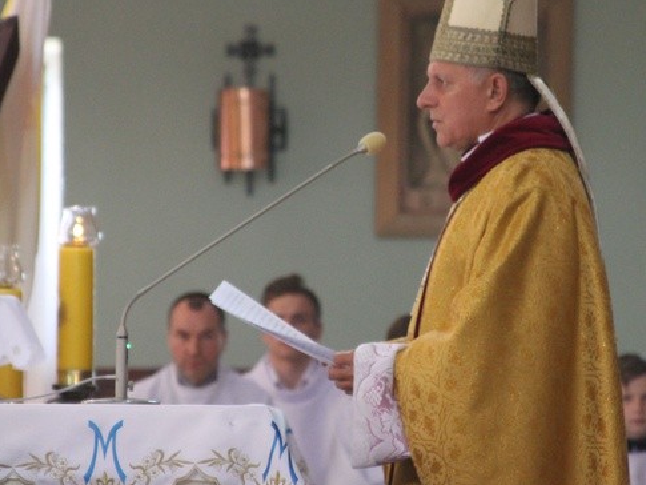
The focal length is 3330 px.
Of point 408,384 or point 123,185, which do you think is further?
point 123,185

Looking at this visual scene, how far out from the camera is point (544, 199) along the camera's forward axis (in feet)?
22.2

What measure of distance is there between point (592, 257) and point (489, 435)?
48 cm

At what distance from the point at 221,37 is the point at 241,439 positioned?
1032cm

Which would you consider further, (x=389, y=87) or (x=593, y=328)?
(x=389, y=87)

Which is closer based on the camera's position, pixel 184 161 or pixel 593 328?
pixel 593 328

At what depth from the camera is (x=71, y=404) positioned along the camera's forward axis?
590 cm

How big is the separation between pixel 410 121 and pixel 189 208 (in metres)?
1.14

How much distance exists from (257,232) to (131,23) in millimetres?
1180

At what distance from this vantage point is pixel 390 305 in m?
15.9

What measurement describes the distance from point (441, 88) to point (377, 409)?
95cm

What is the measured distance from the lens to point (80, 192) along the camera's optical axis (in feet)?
52.4

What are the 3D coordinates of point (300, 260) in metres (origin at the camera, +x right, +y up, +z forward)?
(-0.11, -0.09, 15.90)

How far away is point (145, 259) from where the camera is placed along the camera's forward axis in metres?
15.9

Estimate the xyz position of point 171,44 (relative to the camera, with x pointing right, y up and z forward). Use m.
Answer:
(-0.73, 0.95, 16.03)

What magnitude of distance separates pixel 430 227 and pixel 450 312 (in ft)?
29.9

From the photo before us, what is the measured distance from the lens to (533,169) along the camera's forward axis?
6867 mm

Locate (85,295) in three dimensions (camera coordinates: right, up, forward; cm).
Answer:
(-49, -11, 695)

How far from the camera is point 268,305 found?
43.9ft

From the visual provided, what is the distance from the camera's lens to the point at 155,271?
15.9m

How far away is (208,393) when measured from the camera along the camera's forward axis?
1374cm
